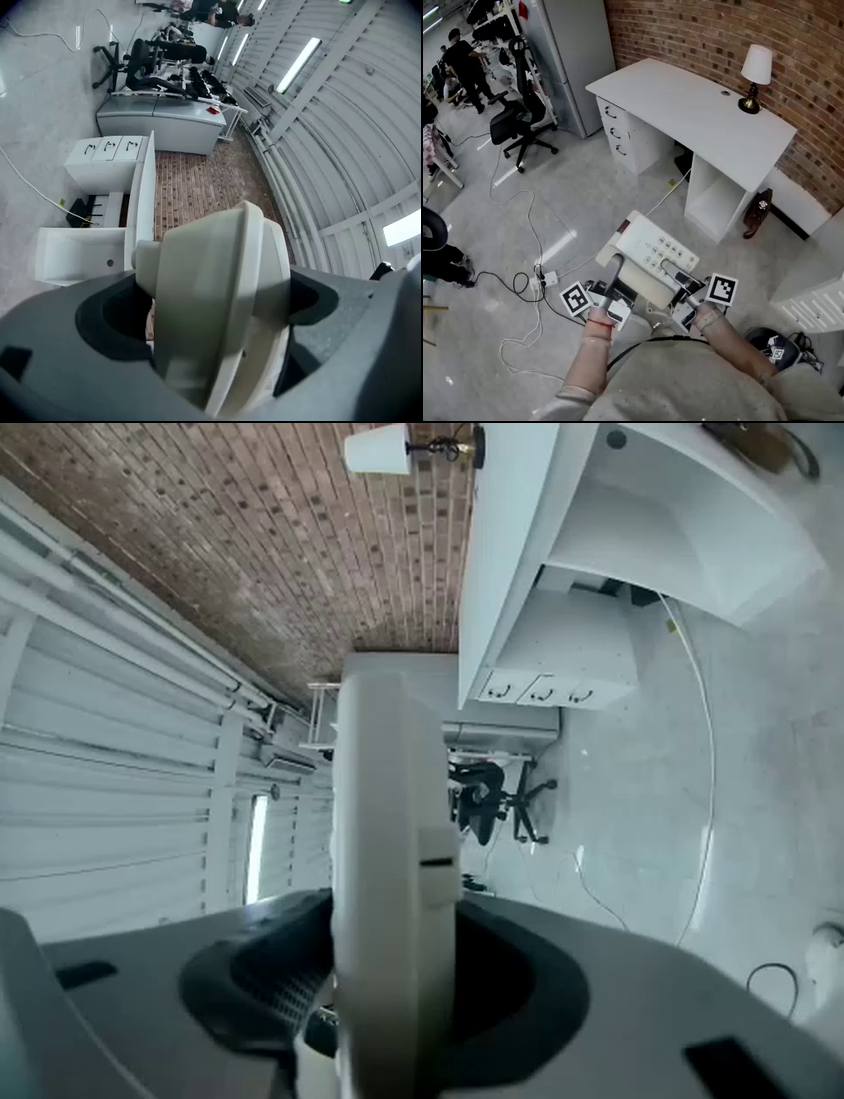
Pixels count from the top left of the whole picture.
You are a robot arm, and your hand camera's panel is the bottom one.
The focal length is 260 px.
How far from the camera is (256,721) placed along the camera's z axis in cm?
222.7

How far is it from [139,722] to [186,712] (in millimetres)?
464

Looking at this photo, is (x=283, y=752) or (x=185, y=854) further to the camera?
(x=283, y=752)

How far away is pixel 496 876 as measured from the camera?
2631 mm

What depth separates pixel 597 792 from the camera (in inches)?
48.03

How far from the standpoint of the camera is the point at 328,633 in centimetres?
157.8

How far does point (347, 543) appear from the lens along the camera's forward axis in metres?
0.91

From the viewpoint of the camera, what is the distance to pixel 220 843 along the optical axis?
6.598ft

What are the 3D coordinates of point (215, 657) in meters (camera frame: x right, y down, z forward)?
(-1.464, -0.760, 1.497)

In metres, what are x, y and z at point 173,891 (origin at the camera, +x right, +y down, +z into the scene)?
(-2.063, 1.132, 1.520)

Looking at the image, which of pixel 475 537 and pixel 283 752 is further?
pixel 283 752

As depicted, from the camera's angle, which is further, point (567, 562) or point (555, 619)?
point (555, 619)

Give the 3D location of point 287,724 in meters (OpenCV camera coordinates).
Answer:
(-1.559, -0.429, 2.829)

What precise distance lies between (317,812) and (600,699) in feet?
14.79

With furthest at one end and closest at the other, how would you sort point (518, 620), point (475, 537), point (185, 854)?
1. point (185, 854)
2. point (518, 620)
3. point (475, 537)

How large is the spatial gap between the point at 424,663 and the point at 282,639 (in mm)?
1021

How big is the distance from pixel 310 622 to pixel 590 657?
4.983ft

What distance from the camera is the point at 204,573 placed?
916 millimetres

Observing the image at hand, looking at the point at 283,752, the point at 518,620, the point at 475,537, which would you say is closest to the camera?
the point at 475,537

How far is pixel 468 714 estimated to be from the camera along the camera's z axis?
1627mm

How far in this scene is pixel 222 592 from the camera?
1.08 m

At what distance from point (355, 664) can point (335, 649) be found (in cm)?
26.5

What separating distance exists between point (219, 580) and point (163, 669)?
0.65 m
